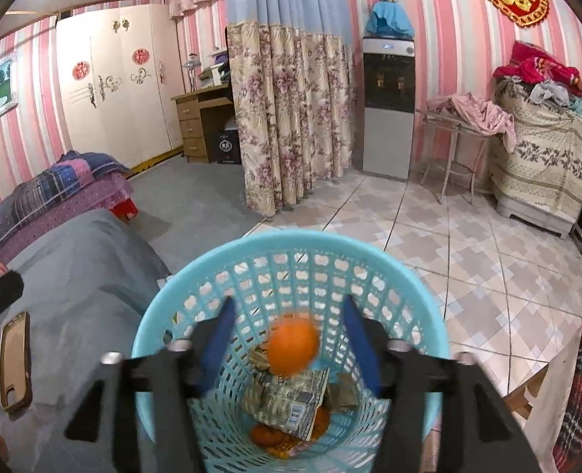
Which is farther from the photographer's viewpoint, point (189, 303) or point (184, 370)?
point (189, 303)

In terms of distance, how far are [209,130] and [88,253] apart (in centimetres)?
208.4

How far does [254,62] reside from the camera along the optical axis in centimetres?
75.3

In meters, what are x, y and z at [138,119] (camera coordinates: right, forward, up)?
(-1.715, 2.088, 1.318)

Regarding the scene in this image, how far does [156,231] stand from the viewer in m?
1.26

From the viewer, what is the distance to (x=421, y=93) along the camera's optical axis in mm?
1373

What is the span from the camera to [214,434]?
0.17 metres

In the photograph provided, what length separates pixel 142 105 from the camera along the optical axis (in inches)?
81.02

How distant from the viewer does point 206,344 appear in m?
0.08

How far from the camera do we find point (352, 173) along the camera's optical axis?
1695 mm

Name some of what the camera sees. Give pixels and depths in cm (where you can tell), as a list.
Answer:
- orange (292, 345)
- basket (420, 292): 17.6 cm

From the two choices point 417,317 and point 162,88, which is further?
point 162,88

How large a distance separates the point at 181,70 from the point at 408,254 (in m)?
3.19

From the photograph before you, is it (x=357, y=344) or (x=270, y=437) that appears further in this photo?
(x=270, y=437)

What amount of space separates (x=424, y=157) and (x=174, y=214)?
1850 mm

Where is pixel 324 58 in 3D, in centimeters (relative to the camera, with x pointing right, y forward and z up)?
(18.3, 104.2, 96.4)

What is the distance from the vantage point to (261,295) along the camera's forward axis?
0.962 ft

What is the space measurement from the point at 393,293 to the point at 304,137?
3.631 ft
